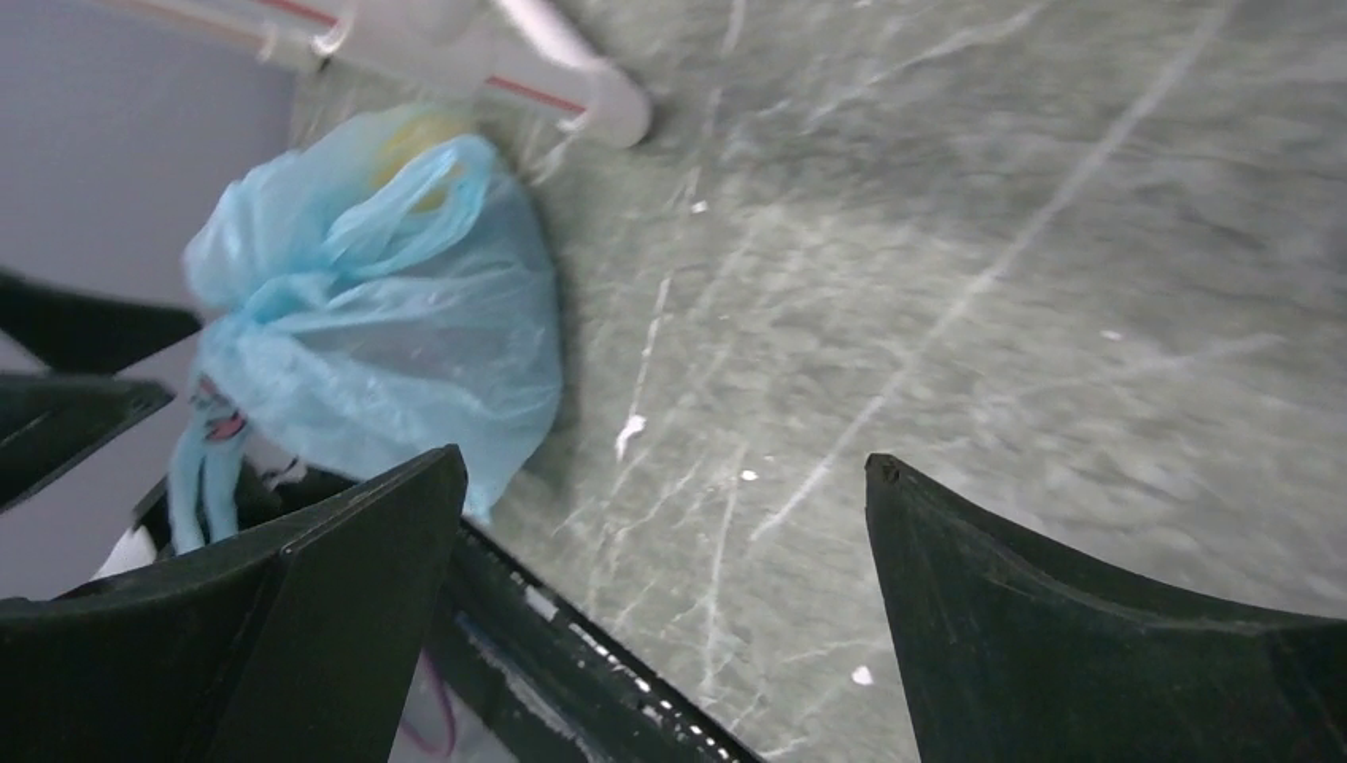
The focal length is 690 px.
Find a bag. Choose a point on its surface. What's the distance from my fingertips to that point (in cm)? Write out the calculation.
Where the fingertips would meet: at (659, 465), depth ~ 14.9 cm
Bag: at (380, 350), depth ~ 37.6 cm
Ahead = object depth - fingertip depth = 37.6 - 14.9 = 22.7 cm
Right of the fingertips ~ -16.1 cm
Down from the fingertips ~ -3.4 cm
Straight-line distance = sqrt(ahead**2 + right**2 + down**2) = sqrt(22.7**2 + (-16.1)**2 + (-3.4)**2) = 28.0 cm
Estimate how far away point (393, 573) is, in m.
0.114
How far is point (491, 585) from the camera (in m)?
0.480
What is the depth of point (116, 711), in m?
0.061
